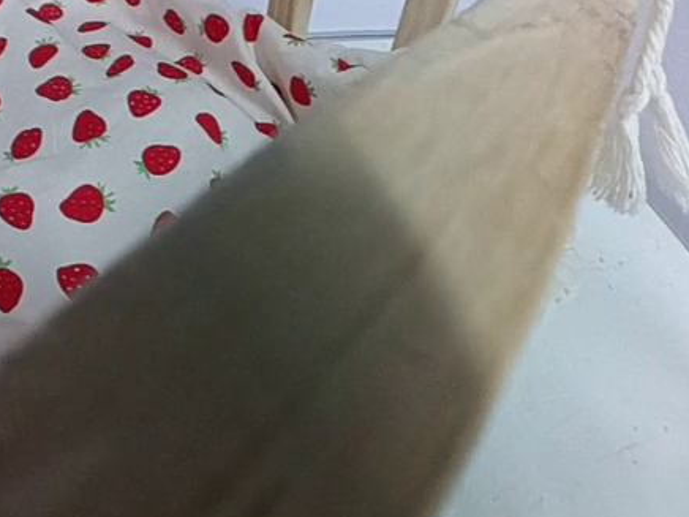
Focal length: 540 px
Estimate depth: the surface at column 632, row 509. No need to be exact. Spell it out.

thirty-three centimetres

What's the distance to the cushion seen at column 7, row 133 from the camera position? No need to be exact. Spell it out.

twenty-one centimetres

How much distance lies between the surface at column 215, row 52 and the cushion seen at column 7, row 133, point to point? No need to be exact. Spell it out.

eleven centimetres

